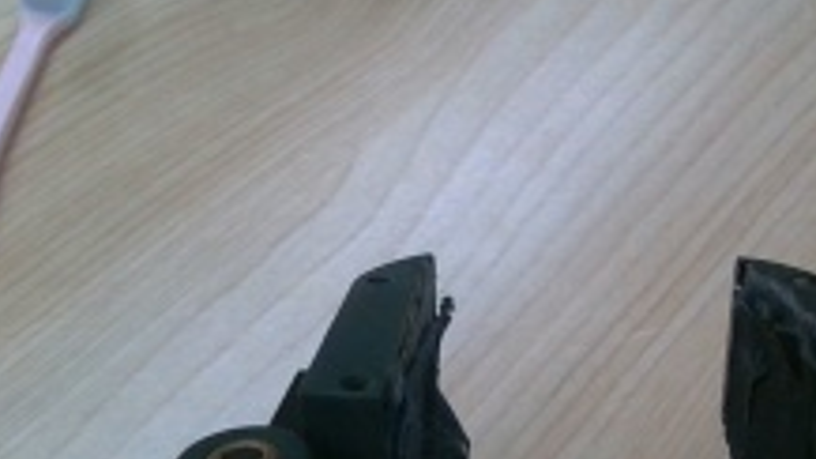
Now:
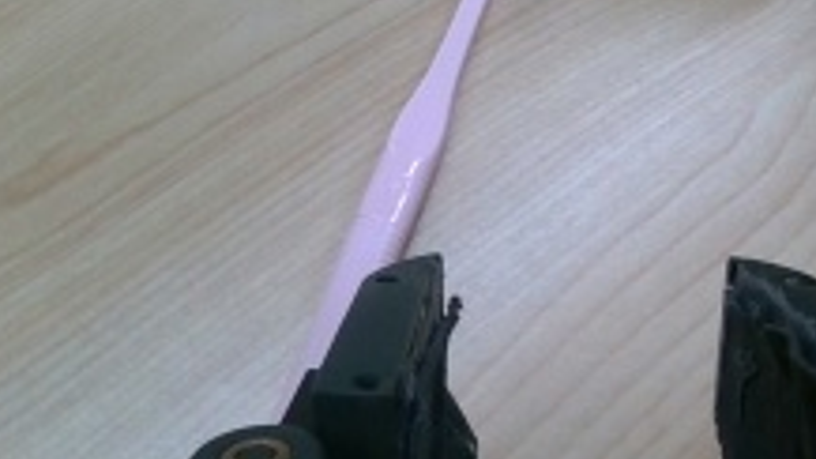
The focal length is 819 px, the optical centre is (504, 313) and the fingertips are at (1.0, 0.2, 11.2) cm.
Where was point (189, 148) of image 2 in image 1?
out of view
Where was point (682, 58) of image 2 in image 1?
[273, 107]
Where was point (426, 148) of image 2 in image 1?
out of view
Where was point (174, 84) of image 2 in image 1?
out of view
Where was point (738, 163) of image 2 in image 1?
[334, 220]
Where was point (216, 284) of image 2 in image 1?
out of view
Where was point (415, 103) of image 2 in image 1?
out of view
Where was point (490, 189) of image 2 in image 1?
[39, 275]
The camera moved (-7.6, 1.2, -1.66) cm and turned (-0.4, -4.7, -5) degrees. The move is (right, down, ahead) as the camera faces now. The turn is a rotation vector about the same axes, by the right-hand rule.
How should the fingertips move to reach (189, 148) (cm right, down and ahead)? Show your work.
Match in image 1: out of view, so can't triangulate
Depth ≈ 18.5 cm
Right of the camera = (x − centre x) × depth / focal length = (189 − 504) × 18.5 / 819 = -7.1 cm
Down from the camera = (y − centre y) × depth / focal length = (148 − 313) × 18.5 / 819 = -3.7 cm
Offset = (right, down, depth) − fingertips = (-7.1, -3.7, 18.5) − (1.0, 0.2, 11.2) = (-8.1, -3.9, 7.3) cm
Would the fingertips close on that exact spot? no
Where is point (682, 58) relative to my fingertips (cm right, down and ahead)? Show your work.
Match in image 1: (273, 107)
Lens distortion: small
Without the rotation = (273, 107) rotated by (0.4, 4.7, 5) degrees = (362, 89)
Parallax in x = 362 − 682 = -320 px
Pixels from centre = 362 − 504 = -142 px
Depth = (focal length × move right − pixels from centre × move ahead) / parallax = (819 × (-7.6) − (-142) × (-1.66)) / (-320) = (-6224.4 − 235.72) / (-320) = -6460.12 / (-320) = 20.2 cm
Right of the camera = (x − centre x) × depth / focal length = (682 − 504) × 20.2 / 819 = 4.4 cm
Down from the camera = (y − centre y) × depth / focal length = (58 − 313) × 20.2 / 819 = -6.3 cm
Offset = (right, down, depth) − fingertips = (4.4, -6.3, 20.2) − (1.0, 0.2, 11.2) = (3.4, -6.5, 9.0) cm
Would the fingertips close on that exact spot? no
